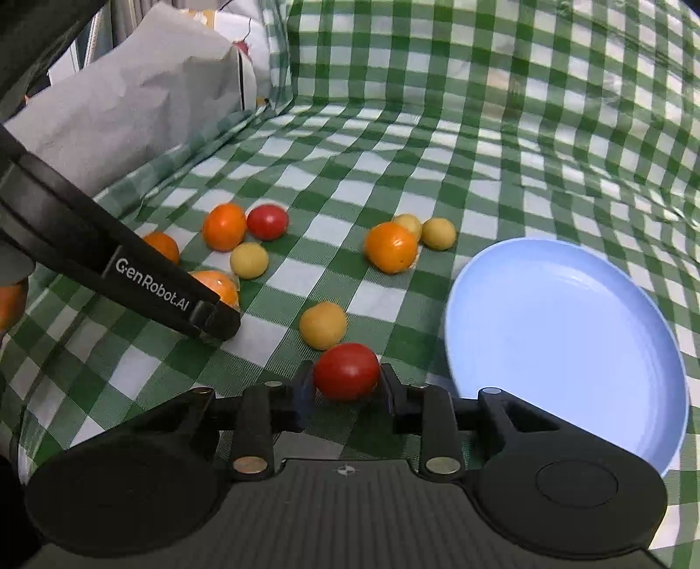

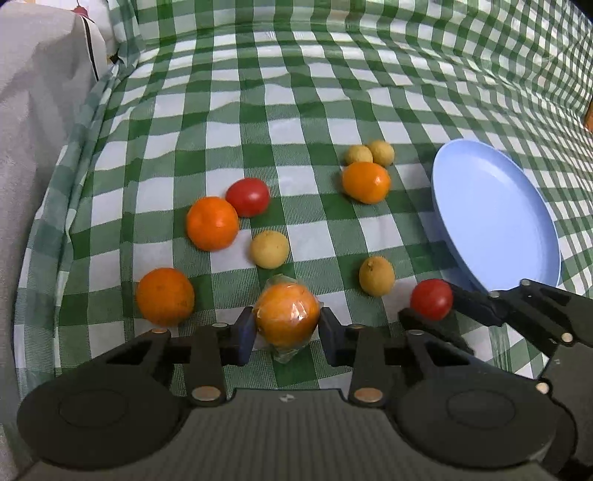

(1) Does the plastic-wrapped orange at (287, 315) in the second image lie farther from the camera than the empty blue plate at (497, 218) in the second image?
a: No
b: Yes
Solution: a
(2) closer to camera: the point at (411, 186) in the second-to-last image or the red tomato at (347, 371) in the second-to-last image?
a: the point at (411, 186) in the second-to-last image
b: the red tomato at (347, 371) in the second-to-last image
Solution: b
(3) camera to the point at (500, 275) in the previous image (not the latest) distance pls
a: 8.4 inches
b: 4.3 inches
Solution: a
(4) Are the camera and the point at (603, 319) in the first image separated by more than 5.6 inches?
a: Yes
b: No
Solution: a
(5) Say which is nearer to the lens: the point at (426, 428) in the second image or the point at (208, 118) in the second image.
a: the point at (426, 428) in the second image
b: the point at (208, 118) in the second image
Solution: a
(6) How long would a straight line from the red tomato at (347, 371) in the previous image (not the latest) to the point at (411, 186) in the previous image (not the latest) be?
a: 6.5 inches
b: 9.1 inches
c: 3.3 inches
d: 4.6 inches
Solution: b
